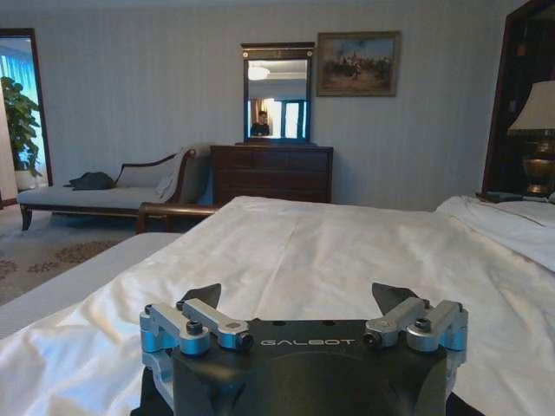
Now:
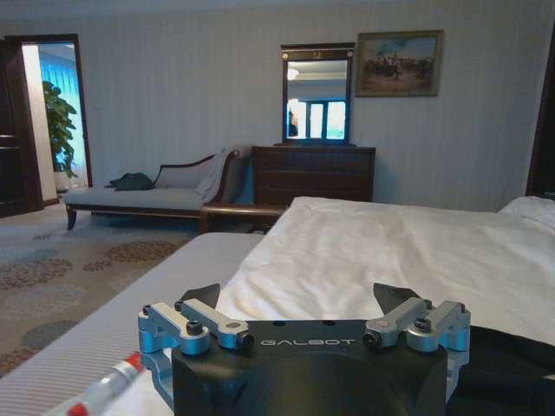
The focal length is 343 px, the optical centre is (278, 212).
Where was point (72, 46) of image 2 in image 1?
[29, 41]
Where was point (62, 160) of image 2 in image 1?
[26, 159]
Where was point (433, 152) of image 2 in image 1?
[393, 151]
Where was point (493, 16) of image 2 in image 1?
[448, 19]
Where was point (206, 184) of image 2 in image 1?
[165, 183]
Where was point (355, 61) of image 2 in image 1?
[315, 60]
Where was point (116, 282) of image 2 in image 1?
hidden
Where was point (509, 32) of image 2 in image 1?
[463, 34]
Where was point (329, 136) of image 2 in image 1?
[289, 135]
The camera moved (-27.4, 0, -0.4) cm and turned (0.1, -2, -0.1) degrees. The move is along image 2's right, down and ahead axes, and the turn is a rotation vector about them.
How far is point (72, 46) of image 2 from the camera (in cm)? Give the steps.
Match in image 1: (29, 41)
Lens distortion: small
With the camera's turn undone = (29, 41) rotated by (-0.1, 2, 0.1) degrees = (47, 45)
Shift in x = 47 - 72 = -25 px
Pixels from centre = 47 - 278 = -231 px
Depth = (focal length × move right - pixels from centre × move ahead) / shift = (343 × (-27.4) - (-231) × (-0.4)) / (-25) = (-9398.2 - 92.4) / (-25) = -9490.6 / (-25) = 379.6 cm
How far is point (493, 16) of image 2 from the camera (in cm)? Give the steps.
Match in image 1: (448, 19)
Lens distortion: small
With the camera's turn undone = (448, 19) rotated by (-0.1, 2, 0.1) degrees = (463, 17)
Shift in x = 463 - 493 = -30 px
Pixels from centre = 463 - 278 = 185 px
Depth = (focal length × move right - pixels from centre × move ahead) / shift = (343 × (-27.4) - 185 × (-0.4)) / (-30) = (-9398.2 - (-74)) / (-30) = -9324.2 / (-30) = 310.8 cm
